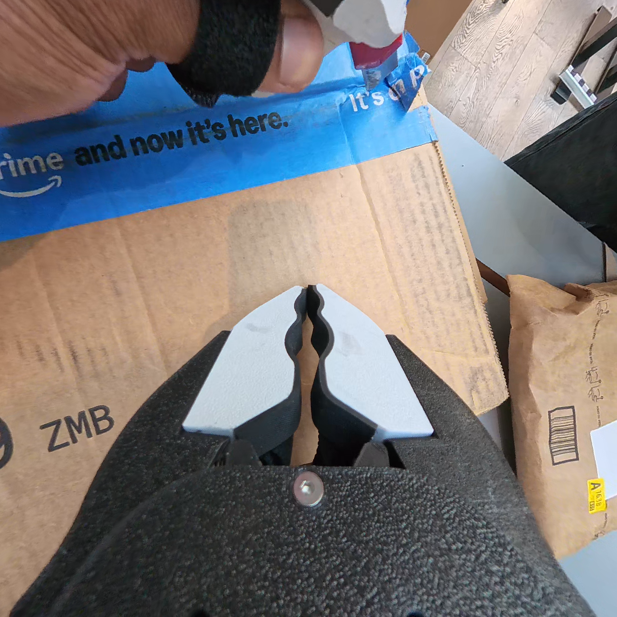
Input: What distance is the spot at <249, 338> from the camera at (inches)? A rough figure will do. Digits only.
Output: 4
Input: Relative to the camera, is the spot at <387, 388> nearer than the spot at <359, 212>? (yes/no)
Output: Yes.
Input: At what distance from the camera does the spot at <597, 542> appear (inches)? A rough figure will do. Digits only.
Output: 17
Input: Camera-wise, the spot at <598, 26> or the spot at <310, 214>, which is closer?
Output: spot at <310, 214>
